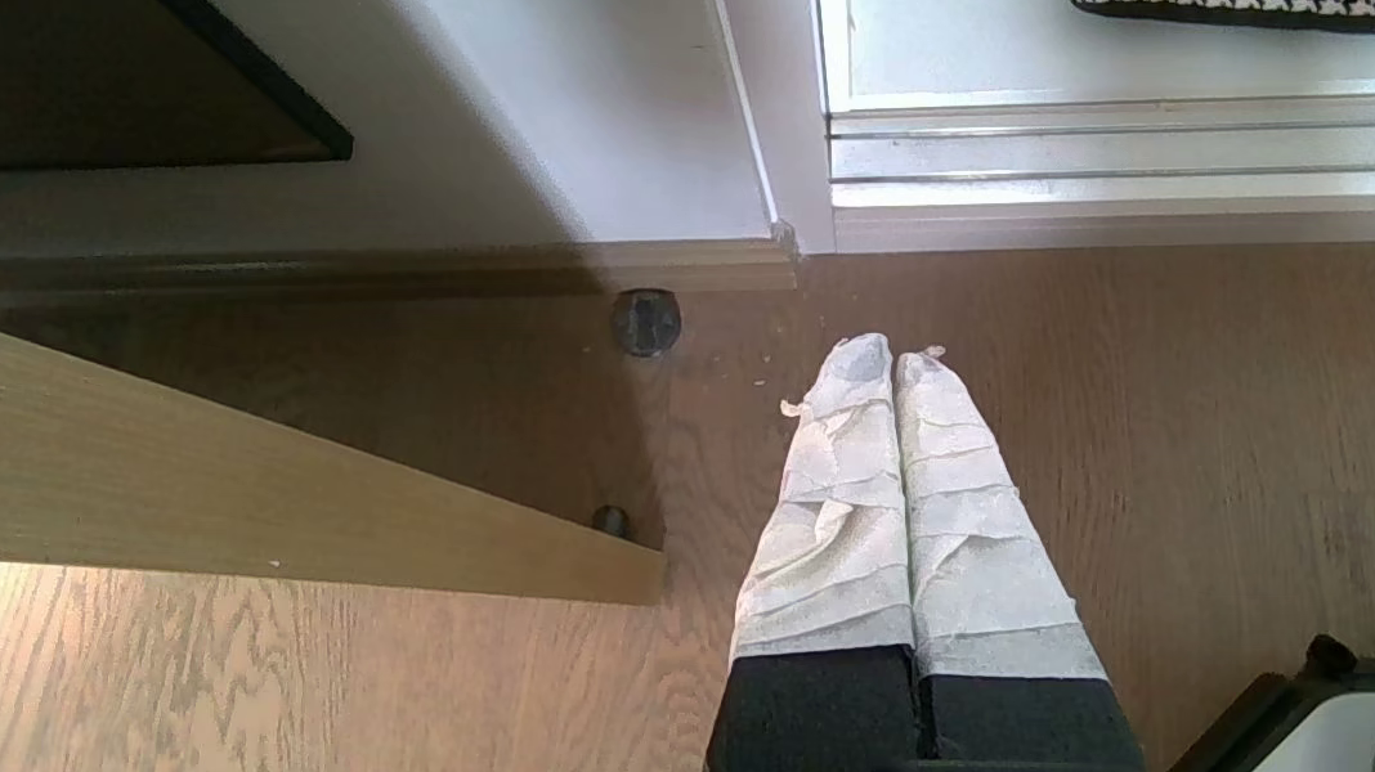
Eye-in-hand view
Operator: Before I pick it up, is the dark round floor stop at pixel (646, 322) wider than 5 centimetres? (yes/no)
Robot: yes
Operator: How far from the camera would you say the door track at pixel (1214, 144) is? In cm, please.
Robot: 68.5 centimetres
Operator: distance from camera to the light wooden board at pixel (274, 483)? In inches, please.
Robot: 9.3 inches
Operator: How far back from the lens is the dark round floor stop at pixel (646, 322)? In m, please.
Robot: 0.749 metres
